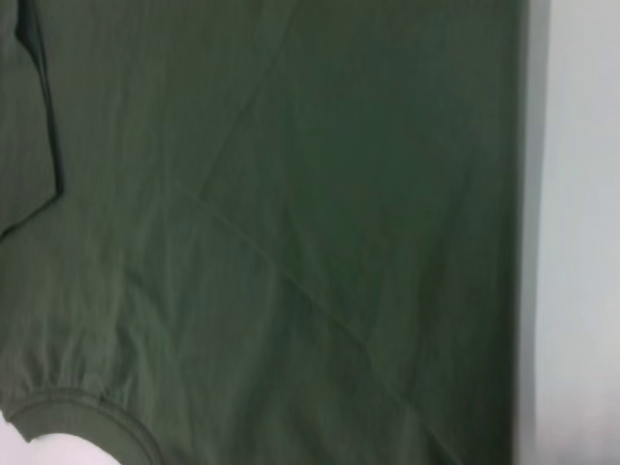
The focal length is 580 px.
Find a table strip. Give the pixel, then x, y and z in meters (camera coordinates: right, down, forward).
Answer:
(580,242), at (0.083, 0.003, 0.185)

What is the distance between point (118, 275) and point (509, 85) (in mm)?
234

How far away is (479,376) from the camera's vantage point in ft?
0.663

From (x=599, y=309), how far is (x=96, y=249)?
274 mm

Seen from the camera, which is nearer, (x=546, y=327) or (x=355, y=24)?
(x=546, y=327)

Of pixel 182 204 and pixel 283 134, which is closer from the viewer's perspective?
pixel 283 134

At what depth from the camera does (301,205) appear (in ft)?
0.832

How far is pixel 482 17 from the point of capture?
0.684 ft

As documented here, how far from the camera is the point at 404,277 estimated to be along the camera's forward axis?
221mm

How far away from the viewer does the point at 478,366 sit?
0.665ft

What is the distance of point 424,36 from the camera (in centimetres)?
22.2

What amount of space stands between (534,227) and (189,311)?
173mm

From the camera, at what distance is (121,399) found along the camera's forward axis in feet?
1.058

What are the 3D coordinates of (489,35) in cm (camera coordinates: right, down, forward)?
(6.1, -6.9, 20.6)

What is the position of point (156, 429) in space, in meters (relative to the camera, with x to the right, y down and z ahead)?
(-0.081, 0.100, 0.302)

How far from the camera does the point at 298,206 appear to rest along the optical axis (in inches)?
10.02

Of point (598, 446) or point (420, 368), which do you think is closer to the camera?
point (598, 446)

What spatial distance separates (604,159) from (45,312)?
335mm
